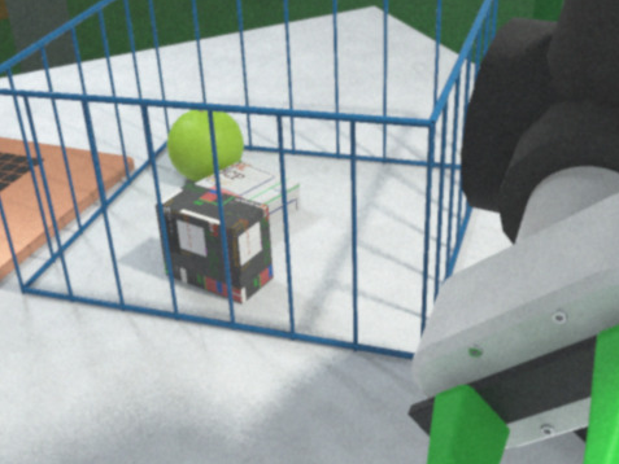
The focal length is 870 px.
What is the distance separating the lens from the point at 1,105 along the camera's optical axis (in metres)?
1.071

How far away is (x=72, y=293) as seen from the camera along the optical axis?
69.4 cm

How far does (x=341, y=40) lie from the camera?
1.203 meters

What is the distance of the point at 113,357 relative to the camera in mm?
636

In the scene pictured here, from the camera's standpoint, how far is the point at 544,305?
0.953ft

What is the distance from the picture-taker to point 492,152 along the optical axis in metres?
0.413

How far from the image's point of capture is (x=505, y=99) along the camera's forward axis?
16.03 inches

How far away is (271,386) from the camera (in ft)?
1.976

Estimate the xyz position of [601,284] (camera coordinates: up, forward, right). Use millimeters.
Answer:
(-16, 278, 90)

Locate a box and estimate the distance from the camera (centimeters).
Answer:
(204, 241), 67.6 centimeters
